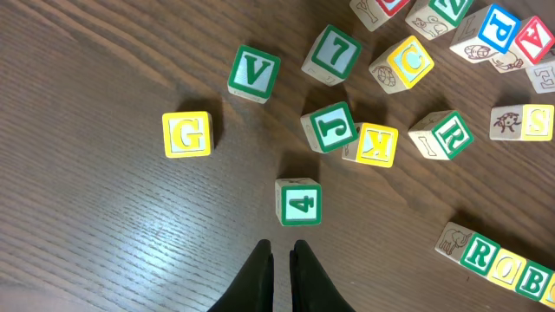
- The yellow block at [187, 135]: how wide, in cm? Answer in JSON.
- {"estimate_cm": 3.0}
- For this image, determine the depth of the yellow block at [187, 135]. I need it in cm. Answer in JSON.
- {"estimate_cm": 19.0}
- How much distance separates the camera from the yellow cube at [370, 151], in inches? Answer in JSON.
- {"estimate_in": 8.3}
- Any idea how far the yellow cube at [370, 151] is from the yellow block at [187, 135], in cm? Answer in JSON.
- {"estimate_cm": 13.2}
